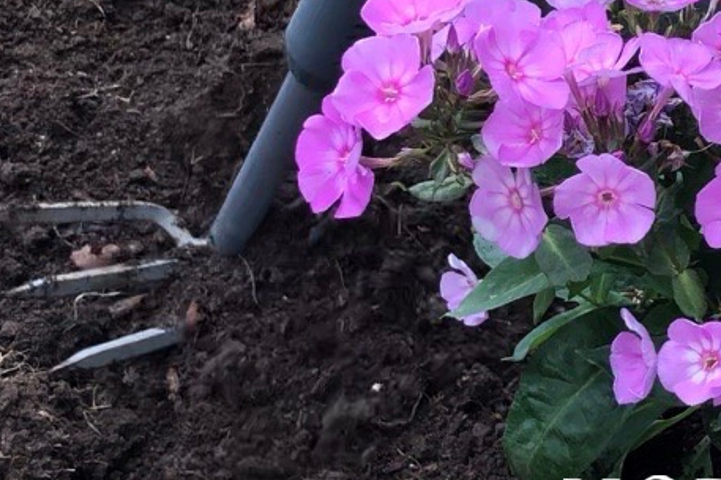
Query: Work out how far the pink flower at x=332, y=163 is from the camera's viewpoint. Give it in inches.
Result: 28.3 in
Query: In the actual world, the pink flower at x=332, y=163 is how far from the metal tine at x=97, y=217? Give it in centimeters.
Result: 36.9 cm
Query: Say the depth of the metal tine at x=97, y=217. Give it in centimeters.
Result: 104.5 cm
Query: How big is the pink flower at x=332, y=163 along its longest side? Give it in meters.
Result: 0.043 m
